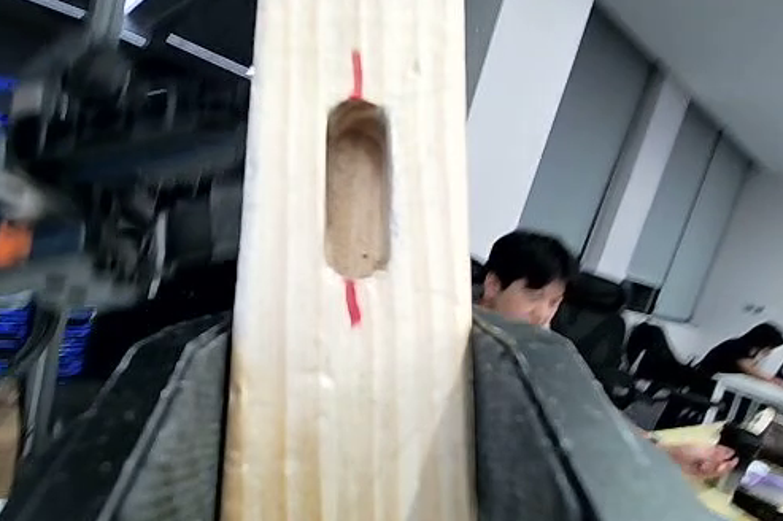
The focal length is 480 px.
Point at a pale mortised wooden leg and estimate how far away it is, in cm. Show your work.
Location: (351, 23)
Edges: (239, 260), (467, 260)
Size in pixels = 467 − 239 = 228 px
Actual size ≈ 4.0 cm
Depth = focal length × actual size ÷ size in pixels = 480 × 4.0 ÷ 228 = 8.4 cm
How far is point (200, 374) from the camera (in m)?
0.072
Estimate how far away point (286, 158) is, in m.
0.085
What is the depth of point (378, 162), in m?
0.091
